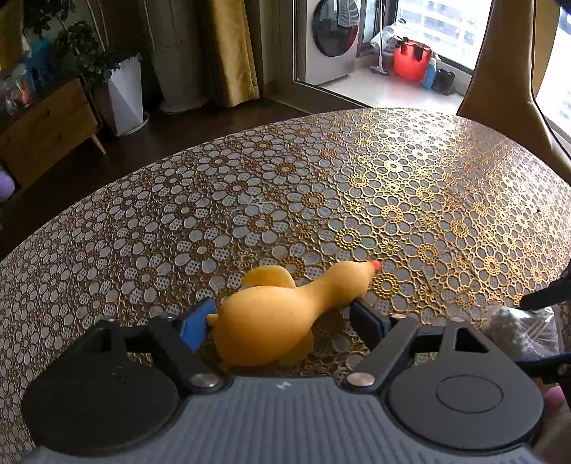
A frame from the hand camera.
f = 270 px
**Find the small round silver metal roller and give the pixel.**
can't see any small round silver metal roller

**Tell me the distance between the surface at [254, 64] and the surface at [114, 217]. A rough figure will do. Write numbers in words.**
one thousand two hundred sixty-nine millimetres

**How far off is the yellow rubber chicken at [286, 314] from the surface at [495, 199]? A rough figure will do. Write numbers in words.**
two hundred fifty millimetres

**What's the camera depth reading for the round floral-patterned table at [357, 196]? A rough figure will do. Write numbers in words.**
two hundred eleven millimetres

